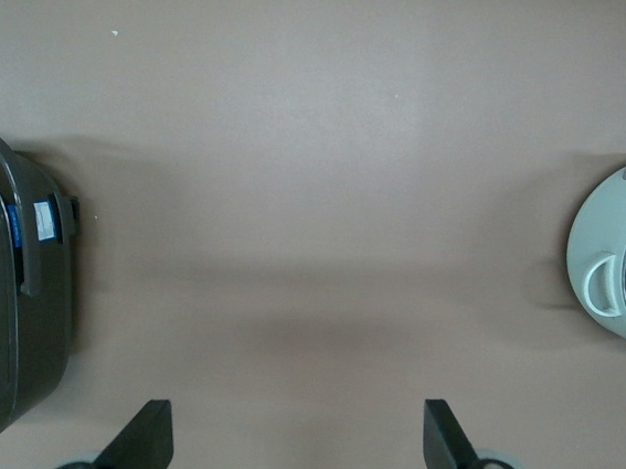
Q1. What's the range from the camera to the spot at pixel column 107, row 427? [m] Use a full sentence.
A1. Relative to the camera, the spot at pixel column 107, row 427 sits at a depth of 0.639 m.

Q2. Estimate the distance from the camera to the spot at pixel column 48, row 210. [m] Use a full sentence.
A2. Relative to the camera, the spot at pixel column 48, row 210 sits at a depth of 0.508 m.

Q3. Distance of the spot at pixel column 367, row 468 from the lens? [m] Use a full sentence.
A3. Along the camera's viewing axis, the spot at pixel column 367, row 468 is 0.628 m out.

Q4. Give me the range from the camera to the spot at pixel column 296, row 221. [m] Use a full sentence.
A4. The depth of the spot at pixel column 296, row 221 is 0.584 m.

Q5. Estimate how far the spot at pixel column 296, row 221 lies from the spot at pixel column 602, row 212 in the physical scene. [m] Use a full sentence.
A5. The estimated distance from the spot at pixel column 296, row 221 to the spot at pixel column 602, row 212 is 0.379 m.

